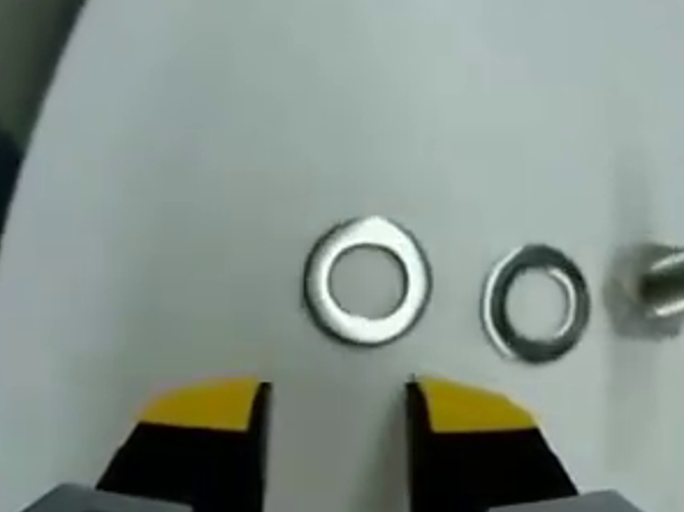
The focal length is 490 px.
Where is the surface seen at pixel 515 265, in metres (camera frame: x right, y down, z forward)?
(0.051, 0.004, 0.139)

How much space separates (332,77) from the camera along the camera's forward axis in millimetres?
150

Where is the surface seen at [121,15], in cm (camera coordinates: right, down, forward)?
(-8.3, -8.7, 15.3)

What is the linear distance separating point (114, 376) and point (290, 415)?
0.051m

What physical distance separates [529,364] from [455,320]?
0.026m

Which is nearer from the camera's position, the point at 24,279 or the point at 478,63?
the point at 24,279

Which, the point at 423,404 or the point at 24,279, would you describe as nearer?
the point at 423,404

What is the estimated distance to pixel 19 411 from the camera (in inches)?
4.86

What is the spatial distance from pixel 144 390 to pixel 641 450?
151mm

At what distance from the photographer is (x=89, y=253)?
135 mm

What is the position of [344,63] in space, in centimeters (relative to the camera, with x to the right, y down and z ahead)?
(0.1, -6.2, 15.1)

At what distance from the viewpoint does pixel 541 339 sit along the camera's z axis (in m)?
0.134

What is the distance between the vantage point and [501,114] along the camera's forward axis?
0.149m

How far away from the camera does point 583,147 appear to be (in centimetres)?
14.8

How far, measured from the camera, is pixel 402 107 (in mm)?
149

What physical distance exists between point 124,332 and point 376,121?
0.325ft

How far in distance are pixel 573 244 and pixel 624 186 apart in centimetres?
3.1

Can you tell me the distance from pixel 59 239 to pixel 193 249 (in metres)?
0.045

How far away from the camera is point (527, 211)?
14.3 centimetres

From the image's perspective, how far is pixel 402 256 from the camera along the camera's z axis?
13.8cm
